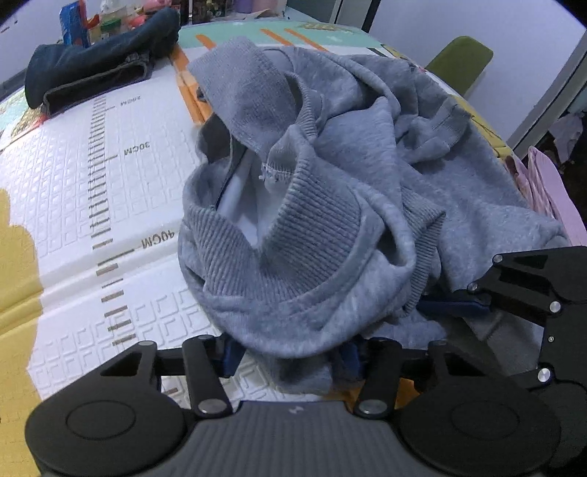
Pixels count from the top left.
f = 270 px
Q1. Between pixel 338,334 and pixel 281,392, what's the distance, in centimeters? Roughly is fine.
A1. 7 cm

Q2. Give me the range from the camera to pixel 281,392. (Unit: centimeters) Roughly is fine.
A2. 15 cm

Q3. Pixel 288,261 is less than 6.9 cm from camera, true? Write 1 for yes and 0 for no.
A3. 0

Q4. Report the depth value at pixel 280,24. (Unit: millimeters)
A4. 508 mm

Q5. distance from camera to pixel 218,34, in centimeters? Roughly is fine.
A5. 42 cm

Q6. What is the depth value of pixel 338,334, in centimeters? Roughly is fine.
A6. 11 cm

